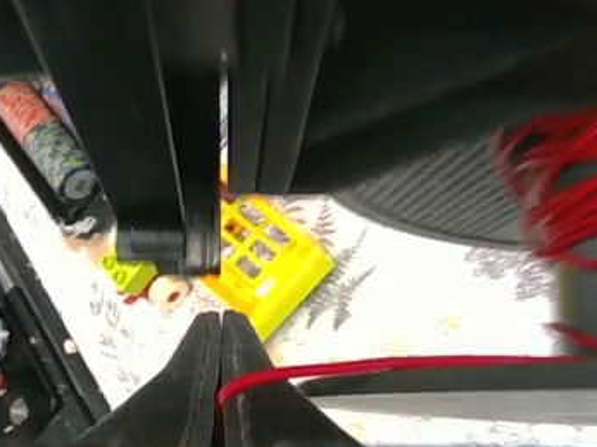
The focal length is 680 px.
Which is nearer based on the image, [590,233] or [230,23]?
[230,23]

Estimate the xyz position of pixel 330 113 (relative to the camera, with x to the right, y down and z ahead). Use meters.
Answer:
(0.004, -0.015, 0.096)

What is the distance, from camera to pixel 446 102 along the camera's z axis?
0.113m

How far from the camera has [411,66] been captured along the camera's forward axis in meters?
0.096

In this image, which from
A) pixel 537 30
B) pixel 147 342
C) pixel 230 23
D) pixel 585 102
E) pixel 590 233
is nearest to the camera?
pixel 230 23

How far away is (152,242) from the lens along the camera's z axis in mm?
97

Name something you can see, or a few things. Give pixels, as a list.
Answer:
- red wire (418, 361)

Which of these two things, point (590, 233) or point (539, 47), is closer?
point (539, 47)

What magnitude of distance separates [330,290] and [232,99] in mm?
364

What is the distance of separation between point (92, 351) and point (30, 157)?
17.2 cm

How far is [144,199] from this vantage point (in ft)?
0.303

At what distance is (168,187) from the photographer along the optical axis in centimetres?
8.9

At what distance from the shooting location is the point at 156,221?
0.323 ft

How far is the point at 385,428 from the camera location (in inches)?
15.87

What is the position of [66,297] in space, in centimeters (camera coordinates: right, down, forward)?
(-19.3, 6.2, 54.6)

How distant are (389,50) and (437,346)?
32.9 cm

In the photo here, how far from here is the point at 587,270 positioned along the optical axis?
144 mm

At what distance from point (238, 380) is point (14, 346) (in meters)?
0.518
